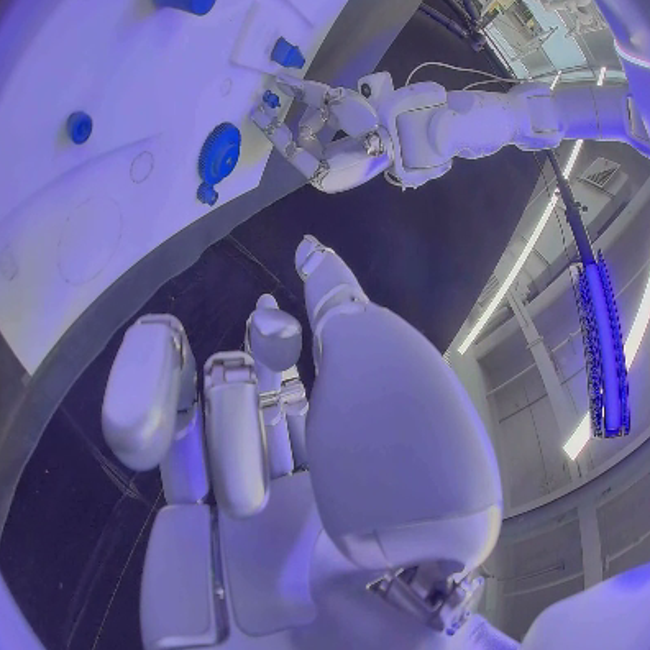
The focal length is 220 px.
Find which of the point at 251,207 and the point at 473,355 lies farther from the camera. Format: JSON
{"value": "point at 473,355"}
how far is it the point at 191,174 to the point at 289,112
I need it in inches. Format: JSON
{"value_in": 8.0}
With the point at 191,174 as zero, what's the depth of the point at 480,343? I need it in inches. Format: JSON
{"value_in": 96.9}
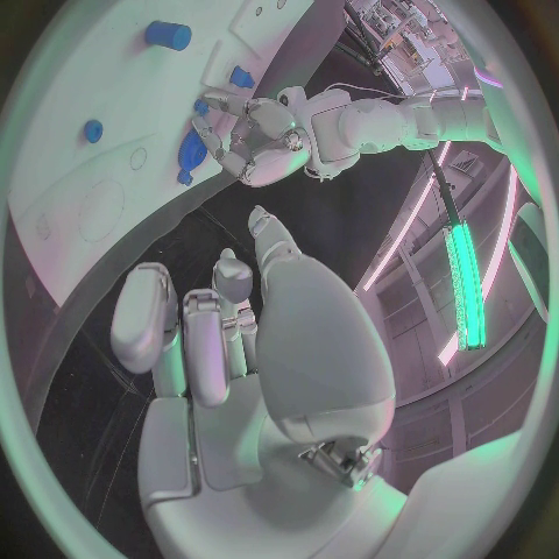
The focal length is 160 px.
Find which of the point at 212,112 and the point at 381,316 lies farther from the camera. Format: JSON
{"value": "point at 381,316"}
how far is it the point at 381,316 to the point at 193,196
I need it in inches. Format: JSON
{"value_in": 124.6}
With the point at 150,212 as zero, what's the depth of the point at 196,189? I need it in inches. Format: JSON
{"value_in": 4.4}
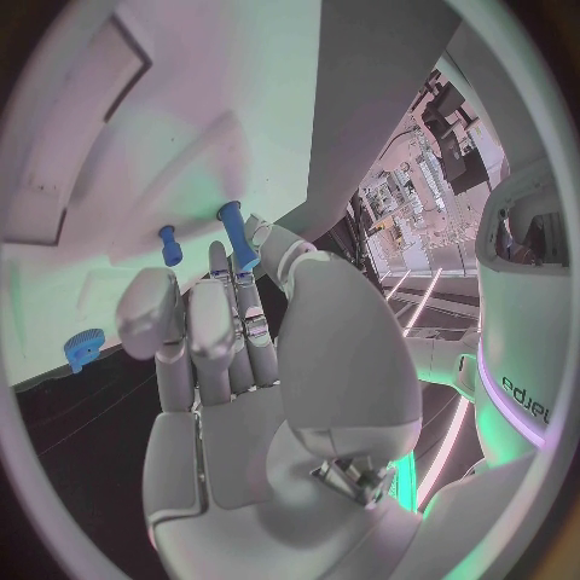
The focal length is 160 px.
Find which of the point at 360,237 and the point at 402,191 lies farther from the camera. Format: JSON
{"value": "point at 402,191"}
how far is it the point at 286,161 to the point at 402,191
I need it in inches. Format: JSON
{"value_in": 137.8}
